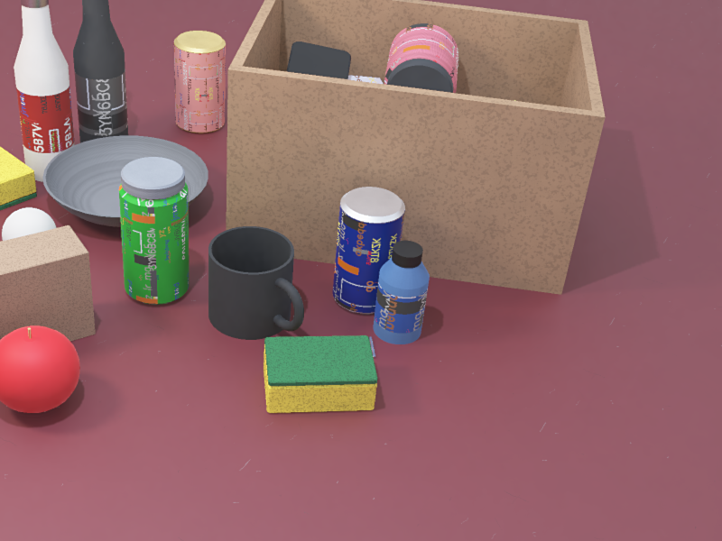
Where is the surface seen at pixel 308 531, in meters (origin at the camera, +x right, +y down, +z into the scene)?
(-0.043, 0.214, 0.850)

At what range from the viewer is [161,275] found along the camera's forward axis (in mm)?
1050

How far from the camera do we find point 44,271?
0.957 m

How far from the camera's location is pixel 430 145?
1.067 meters

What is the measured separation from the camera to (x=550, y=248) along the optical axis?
1121mm

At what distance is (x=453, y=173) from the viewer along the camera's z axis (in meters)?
1.082

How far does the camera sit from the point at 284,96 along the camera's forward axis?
1053 millimetres

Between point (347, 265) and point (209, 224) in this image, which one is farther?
point (209, 224)

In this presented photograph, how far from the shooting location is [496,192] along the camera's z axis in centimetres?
108.9

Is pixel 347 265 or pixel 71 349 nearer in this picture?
pixel 71 349

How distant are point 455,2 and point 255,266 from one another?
0.956 metres

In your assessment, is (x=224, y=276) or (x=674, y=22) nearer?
(x=224, y=276)

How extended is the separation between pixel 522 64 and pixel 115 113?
501 millimetres

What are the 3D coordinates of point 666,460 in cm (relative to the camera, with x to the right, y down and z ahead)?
(28.1, 17.5, 95.3)

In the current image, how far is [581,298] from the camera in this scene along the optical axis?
1152 mm

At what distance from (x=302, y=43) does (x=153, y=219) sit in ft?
1.050

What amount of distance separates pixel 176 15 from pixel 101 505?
1.056 metres
